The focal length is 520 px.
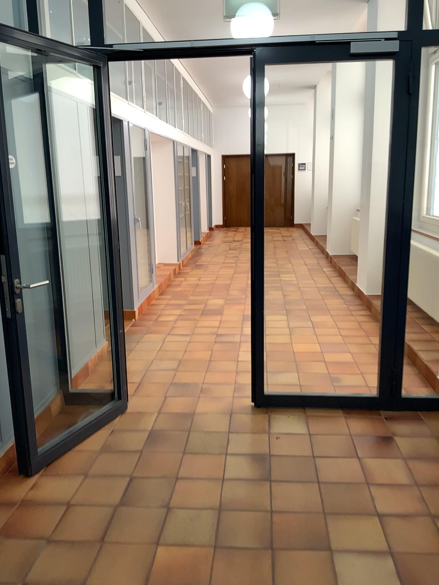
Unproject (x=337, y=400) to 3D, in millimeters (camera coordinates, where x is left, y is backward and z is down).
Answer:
(-788, -3529, 722)

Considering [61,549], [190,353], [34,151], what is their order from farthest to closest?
[190,353] → [34,151] → [61,549]

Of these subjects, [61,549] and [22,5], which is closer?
[61,549]

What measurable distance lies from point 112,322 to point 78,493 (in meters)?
1.11

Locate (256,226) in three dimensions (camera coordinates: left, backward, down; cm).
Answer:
(-24, -332, -42)

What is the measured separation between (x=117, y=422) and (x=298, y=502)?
1.36 m

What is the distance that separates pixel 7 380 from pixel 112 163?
148 centimetres

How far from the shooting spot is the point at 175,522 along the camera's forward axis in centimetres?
246

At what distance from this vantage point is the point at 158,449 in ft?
10.2

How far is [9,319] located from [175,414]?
4.51 ft

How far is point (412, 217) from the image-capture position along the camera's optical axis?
3230 mm

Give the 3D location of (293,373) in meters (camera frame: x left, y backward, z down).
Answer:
(-0.59, -4.23, 0.65)

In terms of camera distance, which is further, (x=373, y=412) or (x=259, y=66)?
(x=373, y=412)

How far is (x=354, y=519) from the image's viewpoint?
2.46m

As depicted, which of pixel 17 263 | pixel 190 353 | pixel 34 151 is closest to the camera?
pixel 17 263

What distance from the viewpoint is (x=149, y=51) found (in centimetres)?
312

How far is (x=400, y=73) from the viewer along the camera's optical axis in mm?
3075

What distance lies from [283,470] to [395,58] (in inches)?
96.6

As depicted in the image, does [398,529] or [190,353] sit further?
[190,353]

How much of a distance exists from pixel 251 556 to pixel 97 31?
2.98m

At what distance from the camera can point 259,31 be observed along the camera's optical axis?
10.5 ft

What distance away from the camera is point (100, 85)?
126 inches

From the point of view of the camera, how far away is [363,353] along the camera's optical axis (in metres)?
4.63
